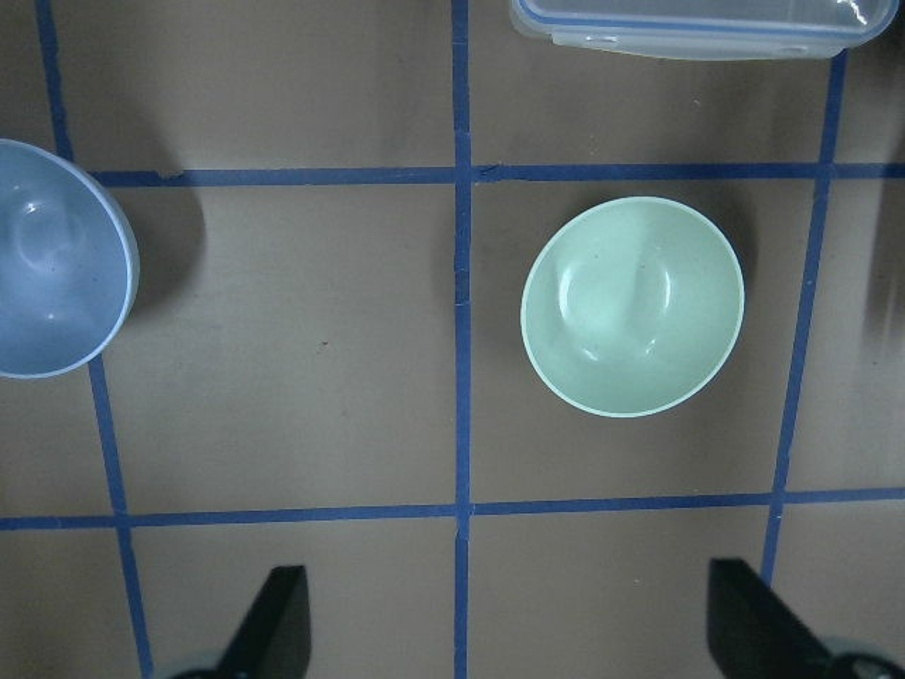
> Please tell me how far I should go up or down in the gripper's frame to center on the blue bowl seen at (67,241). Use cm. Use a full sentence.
The gripper's vertical error to the blue bowl seen at (67,241), expressed in its own frame, is 9.1 centimeters up.
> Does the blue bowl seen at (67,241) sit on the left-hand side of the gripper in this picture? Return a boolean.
True
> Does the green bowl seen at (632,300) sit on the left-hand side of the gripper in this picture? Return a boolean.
False
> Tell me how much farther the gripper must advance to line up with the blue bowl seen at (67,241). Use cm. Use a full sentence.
For the fingertips to be even with the blue bowl seen at (67,241), the arm must advance 25.8 centimeters.
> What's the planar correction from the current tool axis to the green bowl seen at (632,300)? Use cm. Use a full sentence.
The sideways and vertical offset from the gripper's axis to the green bowl seen at (632,300) is 10.7 centimeters right and 5.2 centimeters up.
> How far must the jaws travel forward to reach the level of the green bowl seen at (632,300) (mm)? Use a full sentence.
The approach depth from the fingertips to the green bowl seen at (632,300) is about 293 millimeters.
